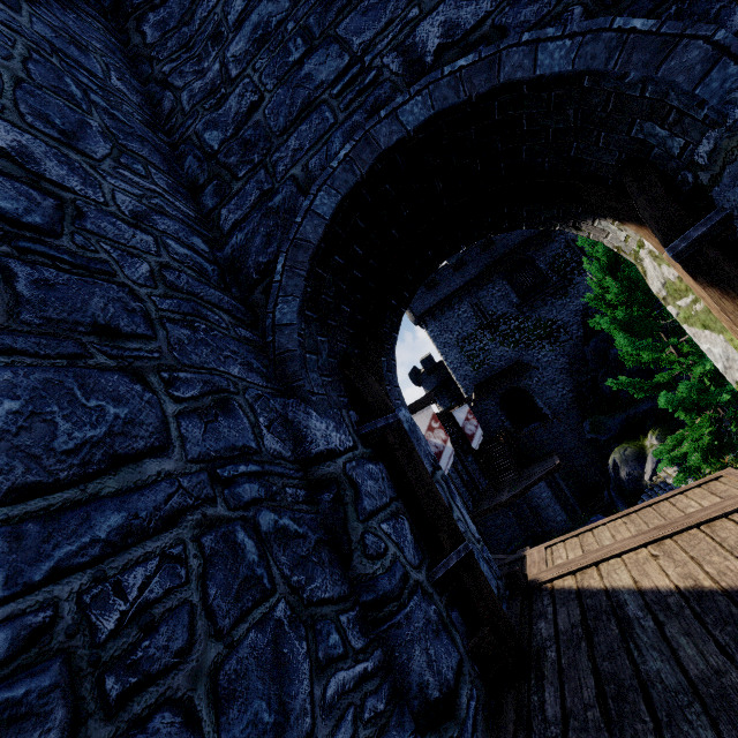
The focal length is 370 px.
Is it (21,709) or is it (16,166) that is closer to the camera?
(21,709)

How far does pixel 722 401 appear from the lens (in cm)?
769

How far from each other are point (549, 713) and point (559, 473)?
103 feet

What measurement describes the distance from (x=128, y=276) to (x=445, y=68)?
2.42 metres

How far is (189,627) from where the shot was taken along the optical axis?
55.3 inches

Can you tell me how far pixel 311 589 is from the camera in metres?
2.00

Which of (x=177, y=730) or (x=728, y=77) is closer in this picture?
(x=177, y=730)

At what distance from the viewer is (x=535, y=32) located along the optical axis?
2.22 metres

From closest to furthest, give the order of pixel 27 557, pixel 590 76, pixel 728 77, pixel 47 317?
pixel 27 557 → pixel 47 317 → pixel 728 77 → pixel 590 76

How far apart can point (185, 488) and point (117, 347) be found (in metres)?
0.78

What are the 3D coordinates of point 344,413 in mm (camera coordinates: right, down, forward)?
(-201, 360, 2994)

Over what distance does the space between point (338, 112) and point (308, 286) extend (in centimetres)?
138

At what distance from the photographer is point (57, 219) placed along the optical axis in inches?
76.9

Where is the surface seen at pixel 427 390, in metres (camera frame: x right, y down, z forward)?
(6.60, 2.42, 41.81)

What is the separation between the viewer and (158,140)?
11.1ft

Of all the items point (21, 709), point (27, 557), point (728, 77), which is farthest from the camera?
point (728, 77)

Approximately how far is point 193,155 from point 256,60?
3.25ft

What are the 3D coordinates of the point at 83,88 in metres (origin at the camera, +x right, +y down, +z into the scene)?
(-2.22, -2.18, 2.87)

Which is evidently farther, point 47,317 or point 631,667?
point 631,667

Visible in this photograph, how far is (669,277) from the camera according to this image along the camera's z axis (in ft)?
10.6

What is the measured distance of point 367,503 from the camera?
2520 millimetres

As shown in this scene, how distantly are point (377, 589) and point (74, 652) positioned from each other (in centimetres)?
155

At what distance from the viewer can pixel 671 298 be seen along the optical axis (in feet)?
11.2
